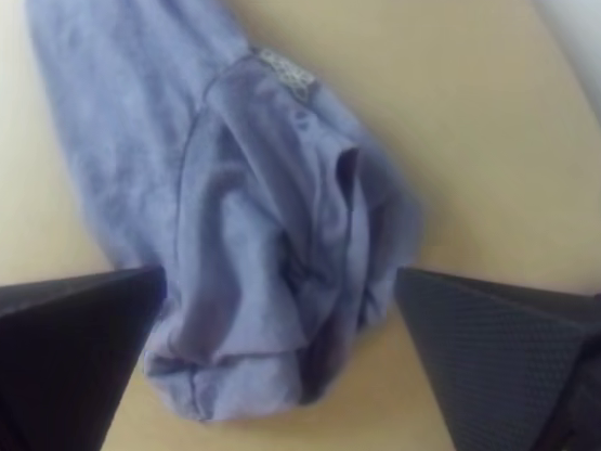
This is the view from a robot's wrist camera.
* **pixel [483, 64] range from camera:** 26.9 cm
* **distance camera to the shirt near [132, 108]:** 21.3 cm
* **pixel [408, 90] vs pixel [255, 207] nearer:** pixel [255, 207]
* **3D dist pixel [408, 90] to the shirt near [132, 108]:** 19.6 cm
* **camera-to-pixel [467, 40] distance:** 26.8 cm
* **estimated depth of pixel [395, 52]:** 25.6 cm
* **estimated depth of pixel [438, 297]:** 8.5 cm
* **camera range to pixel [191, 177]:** 19.2 cm
